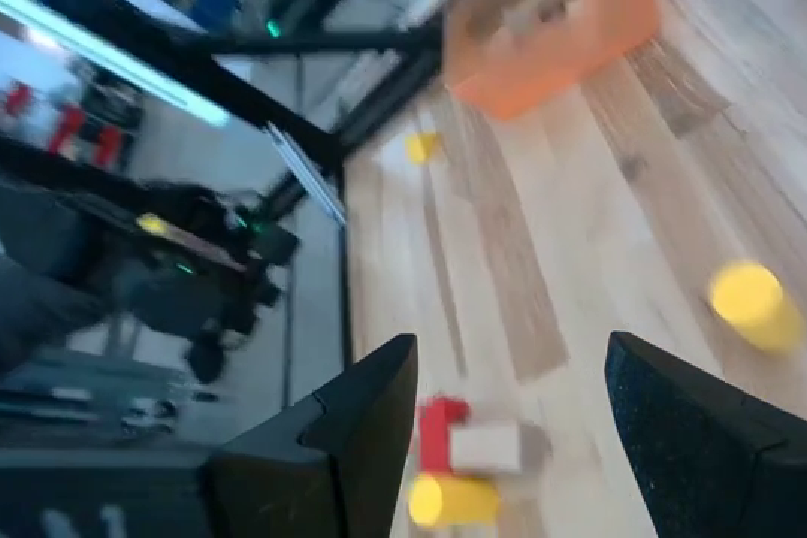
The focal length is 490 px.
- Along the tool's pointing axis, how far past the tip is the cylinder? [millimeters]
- About 105 mm
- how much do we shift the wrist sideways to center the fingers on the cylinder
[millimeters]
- 120 mm right
